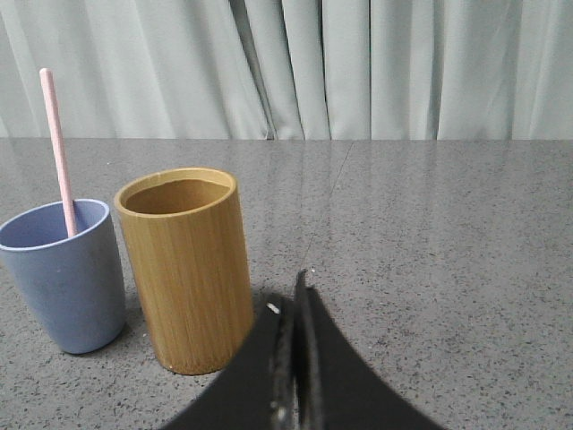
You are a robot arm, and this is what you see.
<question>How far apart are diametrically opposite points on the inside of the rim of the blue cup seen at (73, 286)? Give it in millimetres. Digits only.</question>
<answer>74</answer>
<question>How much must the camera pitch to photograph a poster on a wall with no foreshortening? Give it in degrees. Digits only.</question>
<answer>27</answer>
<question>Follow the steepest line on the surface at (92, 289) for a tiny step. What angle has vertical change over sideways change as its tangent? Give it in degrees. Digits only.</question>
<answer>82</answer>
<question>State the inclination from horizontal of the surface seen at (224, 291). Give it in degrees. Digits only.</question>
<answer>89</answer>
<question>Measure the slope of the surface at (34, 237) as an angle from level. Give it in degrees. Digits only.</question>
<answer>74</answer>
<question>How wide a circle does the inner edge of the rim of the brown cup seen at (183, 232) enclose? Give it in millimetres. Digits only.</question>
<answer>77</answer>
